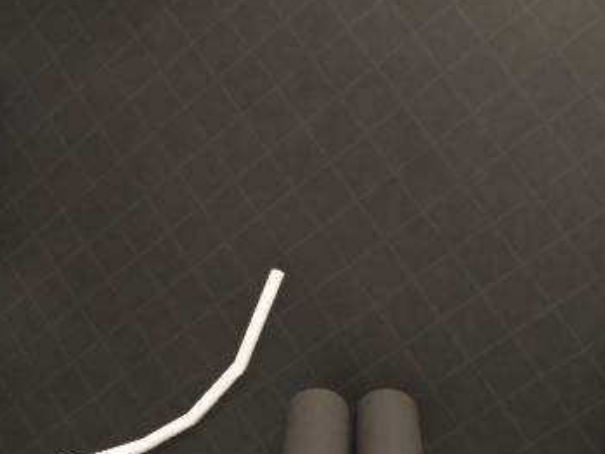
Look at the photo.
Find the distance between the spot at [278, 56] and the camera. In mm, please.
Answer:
Depth: 154 mm.
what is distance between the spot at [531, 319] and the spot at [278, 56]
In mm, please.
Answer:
I'd say 77 mm.
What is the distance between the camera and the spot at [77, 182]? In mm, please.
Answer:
The camera is 174 mm from the spot at [77, 182].
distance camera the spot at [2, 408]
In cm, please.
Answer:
The camera is 18.8 cm from the spot at [2, 408].
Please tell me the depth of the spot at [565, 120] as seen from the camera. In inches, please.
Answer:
The spot at [565, 120] sits about 5.3 in away.
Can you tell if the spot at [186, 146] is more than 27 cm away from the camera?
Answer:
No
